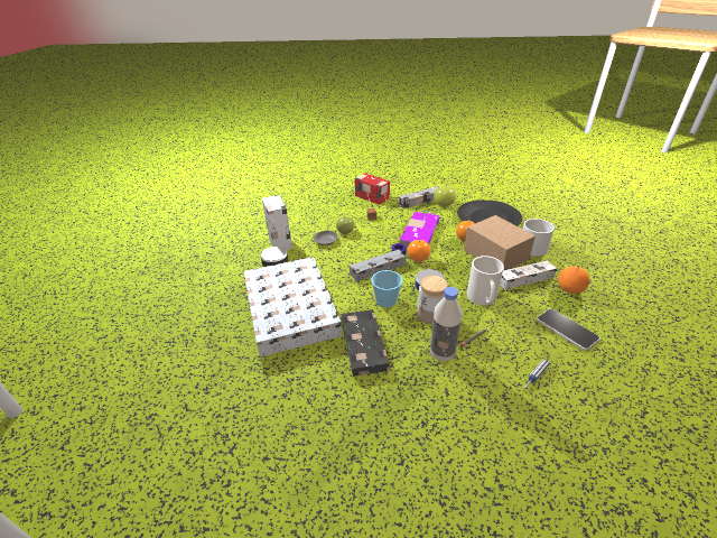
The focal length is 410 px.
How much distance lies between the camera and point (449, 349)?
0.980 meters

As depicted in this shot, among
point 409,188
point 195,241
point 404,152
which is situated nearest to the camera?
point 195,241

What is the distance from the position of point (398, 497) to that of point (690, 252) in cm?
124.3

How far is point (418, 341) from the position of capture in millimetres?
1058

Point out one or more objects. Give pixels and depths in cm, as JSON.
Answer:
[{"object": "mug", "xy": [483, 281], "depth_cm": 111.2}, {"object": "cup", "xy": [387, 283], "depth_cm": 119.2}, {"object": "box", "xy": [277, 222], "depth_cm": 133.2}]

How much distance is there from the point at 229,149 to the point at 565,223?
1.643m

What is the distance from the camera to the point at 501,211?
1566 mm

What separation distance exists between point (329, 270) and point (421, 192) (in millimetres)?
569

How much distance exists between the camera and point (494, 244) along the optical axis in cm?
124.8

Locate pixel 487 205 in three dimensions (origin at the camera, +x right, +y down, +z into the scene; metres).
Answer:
(0.499, -0.244, 1.595)

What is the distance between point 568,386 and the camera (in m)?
0.937

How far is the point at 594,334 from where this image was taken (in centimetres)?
104.9

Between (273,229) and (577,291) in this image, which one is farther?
(273,229)

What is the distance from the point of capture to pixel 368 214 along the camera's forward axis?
5.033ft

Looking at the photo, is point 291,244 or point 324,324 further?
point 291,244

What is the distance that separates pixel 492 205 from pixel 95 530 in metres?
1.482

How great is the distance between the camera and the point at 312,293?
1.140 metres

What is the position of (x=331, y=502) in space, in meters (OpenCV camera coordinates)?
(-0.050, 0.423, 0.750)
